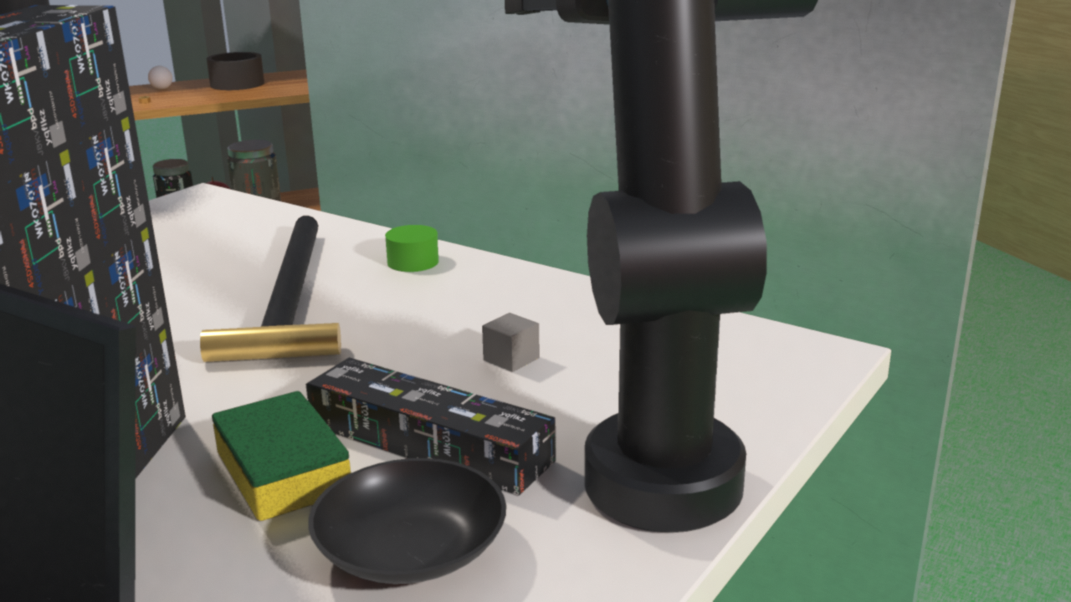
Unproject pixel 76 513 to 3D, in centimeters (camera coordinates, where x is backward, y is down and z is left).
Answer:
(-45.0, 9.0, 19.5)

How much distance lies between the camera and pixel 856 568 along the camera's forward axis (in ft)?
3.98

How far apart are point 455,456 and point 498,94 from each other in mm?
662

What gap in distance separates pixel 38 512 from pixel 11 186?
0.19 metres

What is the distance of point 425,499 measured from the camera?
0.68m

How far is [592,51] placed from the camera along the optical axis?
117.3 centimetres

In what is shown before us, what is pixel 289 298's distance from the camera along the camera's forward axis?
932 mm

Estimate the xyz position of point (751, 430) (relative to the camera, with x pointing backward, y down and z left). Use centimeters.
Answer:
(-76.1, 9.3, -15.5)

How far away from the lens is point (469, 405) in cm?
72.6

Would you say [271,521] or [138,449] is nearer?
[271,521]

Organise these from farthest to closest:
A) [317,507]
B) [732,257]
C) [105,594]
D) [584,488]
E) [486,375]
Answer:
[486,375], [584,488], [317,507], [732,257], [105,594]

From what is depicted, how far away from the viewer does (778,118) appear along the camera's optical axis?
1077 millimetres

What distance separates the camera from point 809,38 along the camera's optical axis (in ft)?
3.38

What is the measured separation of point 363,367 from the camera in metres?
0.78

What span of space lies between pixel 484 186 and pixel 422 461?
694 millimetres

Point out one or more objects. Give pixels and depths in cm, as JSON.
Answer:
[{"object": "sponge", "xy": [279, 453], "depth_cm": 68.2}, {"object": "cube", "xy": [510, 341], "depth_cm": 83.5}]

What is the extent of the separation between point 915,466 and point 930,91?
0.40 metres

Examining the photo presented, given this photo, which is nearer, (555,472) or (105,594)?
(105,594)
